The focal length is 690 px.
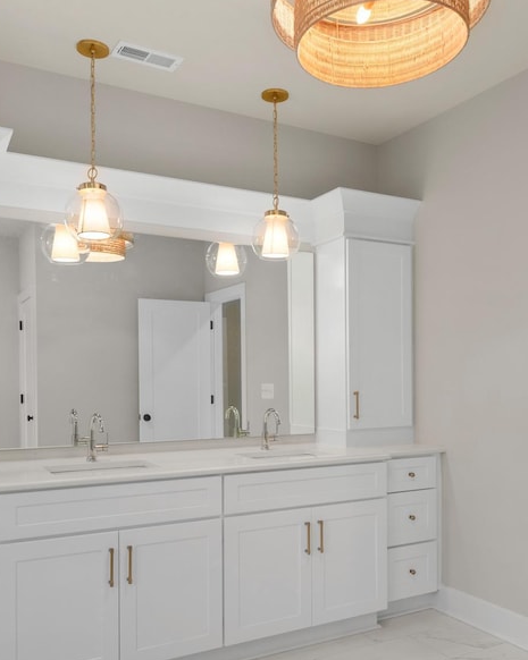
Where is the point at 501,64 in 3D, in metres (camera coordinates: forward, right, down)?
(3.15, 1.11, -1.25)

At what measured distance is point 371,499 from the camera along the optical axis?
3404mm

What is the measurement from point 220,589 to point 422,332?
5.75 ft

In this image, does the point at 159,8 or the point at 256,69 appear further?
the point at 256,69

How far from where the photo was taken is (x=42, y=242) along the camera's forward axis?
3217 mm

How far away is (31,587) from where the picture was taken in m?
2.59

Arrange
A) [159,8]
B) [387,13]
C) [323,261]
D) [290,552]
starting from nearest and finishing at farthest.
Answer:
[387,13], [159,8], [290,552], [323,261]

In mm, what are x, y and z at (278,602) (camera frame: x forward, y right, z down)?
(3117, 67, 1214)

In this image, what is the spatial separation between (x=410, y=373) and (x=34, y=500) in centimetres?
214

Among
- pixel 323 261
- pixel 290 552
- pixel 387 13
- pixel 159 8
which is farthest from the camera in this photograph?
pixel 323 261

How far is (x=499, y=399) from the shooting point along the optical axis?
3.35m

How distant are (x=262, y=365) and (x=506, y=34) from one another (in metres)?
2.00

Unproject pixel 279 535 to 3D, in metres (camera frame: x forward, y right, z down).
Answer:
(3.14, 0.07, 0.93)

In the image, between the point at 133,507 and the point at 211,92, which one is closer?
the point at 133,507

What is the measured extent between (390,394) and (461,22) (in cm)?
236

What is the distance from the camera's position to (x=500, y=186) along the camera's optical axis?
3.36 m

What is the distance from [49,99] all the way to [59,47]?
329 mm

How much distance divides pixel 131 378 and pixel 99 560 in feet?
3.09

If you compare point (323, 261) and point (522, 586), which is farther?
point (323, 261)

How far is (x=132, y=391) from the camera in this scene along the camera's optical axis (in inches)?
133

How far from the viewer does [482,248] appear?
345 centimetres

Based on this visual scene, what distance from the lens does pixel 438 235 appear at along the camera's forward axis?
3.73 meters

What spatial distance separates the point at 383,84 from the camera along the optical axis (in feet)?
6.23
